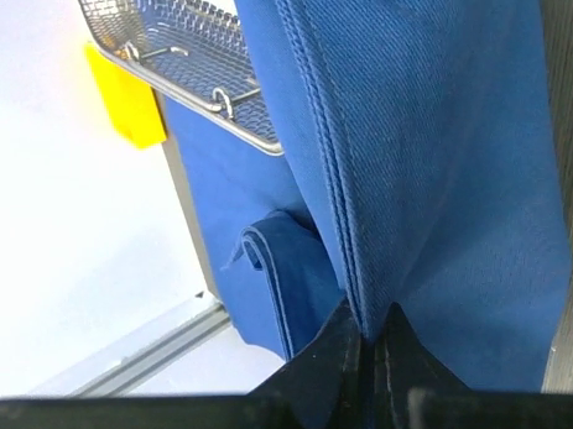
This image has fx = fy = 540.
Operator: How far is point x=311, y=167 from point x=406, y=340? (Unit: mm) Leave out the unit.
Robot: 42
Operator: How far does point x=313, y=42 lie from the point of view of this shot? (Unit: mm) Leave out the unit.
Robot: 109
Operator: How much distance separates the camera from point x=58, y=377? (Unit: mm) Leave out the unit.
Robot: 698
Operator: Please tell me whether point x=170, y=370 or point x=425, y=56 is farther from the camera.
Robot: point x=170, y=370
